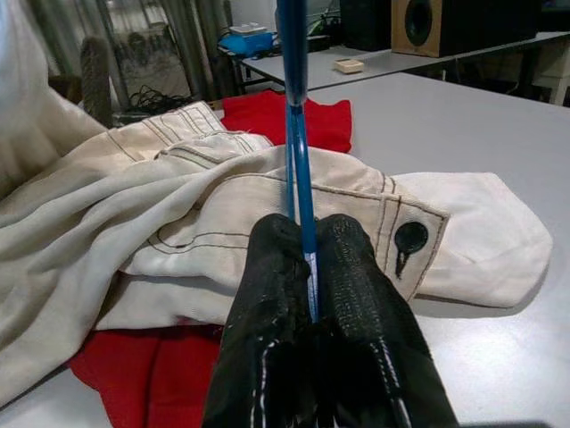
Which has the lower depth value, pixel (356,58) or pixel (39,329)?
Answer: Pixel (39,329).
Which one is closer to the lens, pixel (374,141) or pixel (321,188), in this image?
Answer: Pixel (321,188).
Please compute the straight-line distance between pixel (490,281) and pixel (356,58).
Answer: 86.0 centimeters.
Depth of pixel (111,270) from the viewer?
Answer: 18.2 centimeters.
